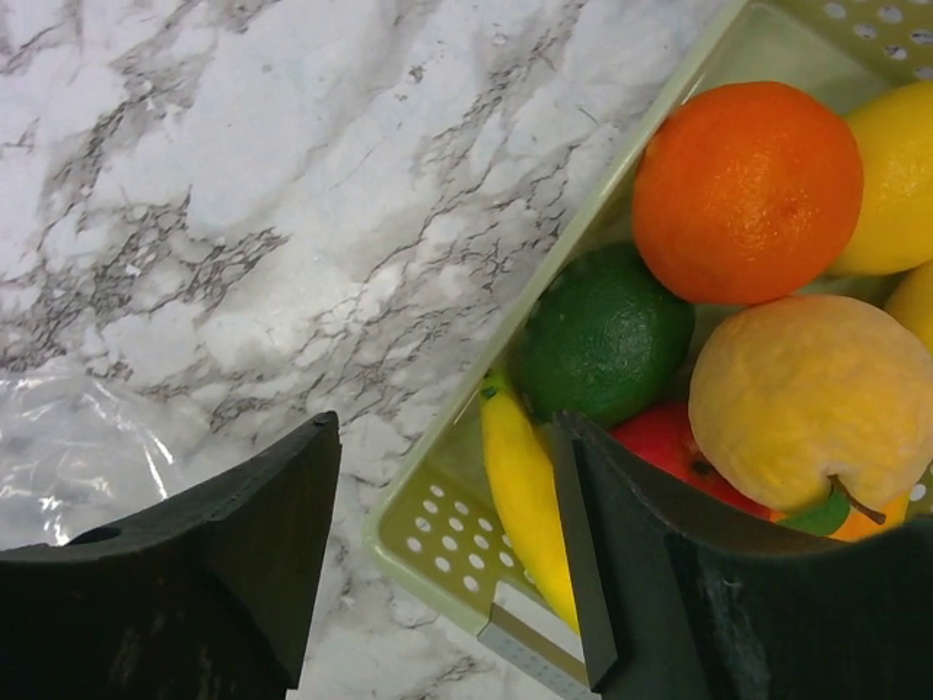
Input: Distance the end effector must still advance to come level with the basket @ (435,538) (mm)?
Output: Approximately 20 millimetres.
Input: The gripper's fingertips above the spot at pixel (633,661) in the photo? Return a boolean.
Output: True.
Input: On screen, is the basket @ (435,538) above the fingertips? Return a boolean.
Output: False.
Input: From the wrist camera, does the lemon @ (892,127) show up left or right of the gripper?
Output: Easy: right.
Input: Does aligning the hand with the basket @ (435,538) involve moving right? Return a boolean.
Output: False
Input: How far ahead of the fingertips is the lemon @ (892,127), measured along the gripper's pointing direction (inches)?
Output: 4.4 inches along the approach axis.
